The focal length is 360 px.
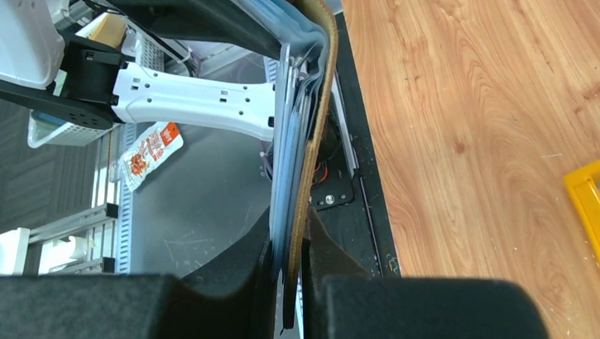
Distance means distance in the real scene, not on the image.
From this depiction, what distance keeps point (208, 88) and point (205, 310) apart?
415mm

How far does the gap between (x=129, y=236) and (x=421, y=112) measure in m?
0.58

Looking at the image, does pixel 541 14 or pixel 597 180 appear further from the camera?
pixel 541 14

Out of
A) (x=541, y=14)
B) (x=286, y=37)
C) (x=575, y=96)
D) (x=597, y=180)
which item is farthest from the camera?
(x=541, y=14)

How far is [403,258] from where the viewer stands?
1.525 ft

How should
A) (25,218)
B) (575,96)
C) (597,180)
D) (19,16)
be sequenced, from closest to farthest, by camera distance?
(19,16) → (597,180) → (575,96) → (25,218)

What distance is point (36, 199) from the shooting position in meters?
2.37

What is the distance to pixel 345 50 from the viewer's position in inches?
24.19

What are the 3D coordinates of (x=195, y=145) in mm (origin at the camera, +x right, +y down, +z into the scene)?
(-202, -47, 695)

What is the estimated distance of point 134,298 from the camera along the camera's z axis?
3.3 cm

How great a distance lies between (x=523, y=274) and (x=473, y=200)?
100mm

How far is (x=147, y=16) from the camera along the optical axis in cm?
16.1

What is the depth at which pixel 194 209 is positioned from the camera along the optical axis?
0.65 m

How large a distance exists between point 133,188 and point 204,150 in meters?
0.18

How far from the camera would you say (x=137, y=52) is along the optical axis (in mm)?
727

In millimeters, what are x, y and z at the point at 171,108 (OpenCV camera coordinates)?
(-150, -71, 417)

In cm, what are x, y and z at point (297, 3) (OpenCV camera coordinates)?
(-0.1, -4.5, 9.6)

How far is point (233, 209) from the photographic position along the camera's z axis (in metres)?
0.61

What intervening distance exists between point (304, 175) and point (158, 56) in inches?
30.47

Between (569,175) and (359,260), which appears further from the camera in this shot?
(359,260)

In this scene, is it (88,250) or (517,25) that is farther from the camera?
(88,250)

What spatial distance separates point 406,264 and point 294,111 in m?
0.42

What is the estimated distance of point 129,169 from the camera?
0.75 meters
